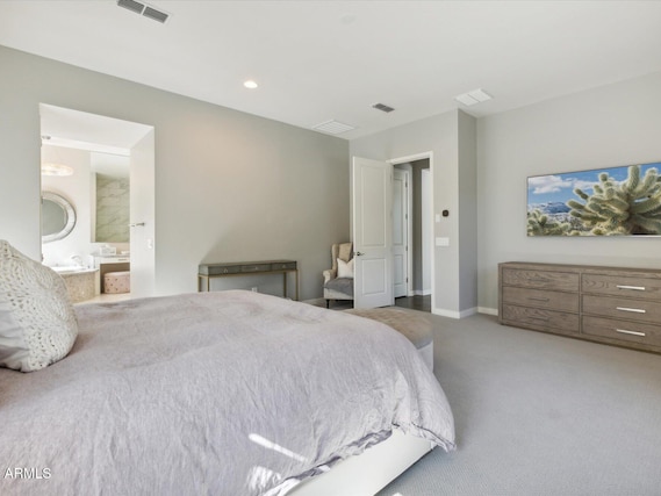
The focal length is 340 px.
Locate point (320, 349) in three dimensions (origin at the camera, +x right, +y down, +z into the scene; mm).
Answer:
(-38, 390, 1331)

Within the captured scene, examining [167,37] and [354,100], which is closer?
[167,37]

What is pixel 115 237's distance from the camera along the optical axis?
7.54 metres

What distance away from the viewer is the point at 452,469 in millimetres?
1625

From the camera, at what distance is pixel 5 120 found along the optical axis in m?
3.14

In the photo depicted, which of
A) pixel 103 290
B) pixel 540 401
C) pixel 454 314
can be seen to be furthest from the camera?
pixel 103 290

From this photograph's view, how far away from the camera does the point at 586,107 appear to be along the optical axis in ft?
12.7

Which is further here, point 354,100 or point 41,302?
point 354,100

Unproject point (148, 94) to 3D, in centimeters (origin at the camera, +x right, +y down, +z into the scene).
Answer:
(-203, -171, 390)

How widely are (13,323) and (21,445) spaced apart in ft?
1.62

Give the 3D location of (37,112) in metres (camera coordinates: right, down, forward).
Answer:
(-2.73, -1.27, 3.29)

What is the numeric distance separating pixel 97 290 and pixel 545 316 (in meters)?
7.14

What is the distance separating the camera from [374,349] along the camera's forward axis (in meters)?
1.46

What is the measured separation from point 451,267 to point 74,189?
23.1 feet

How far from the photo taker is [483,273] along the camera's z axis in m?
4.84

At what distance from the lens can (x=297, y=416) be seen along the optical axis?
113cm

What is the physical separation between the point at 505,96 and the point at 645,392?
331 cm

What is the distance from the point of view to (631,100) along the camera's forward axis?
358 centimetres

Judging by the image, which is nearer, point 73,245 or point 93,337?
point 93,337

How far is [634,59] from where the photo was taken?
126 inches

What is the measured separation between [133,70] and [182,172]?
3.69 ft

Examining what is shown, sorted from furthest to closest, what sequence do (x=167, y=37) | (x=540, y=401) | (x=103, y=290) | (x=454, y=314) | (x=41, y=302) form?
1. (x=103, y=290)
2. (x=454, y=314)
3. (x=167, y=37)
4. (x=540, y=401)
5. (x=41, y=302)

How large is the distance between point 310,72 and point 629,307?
12.8 feet
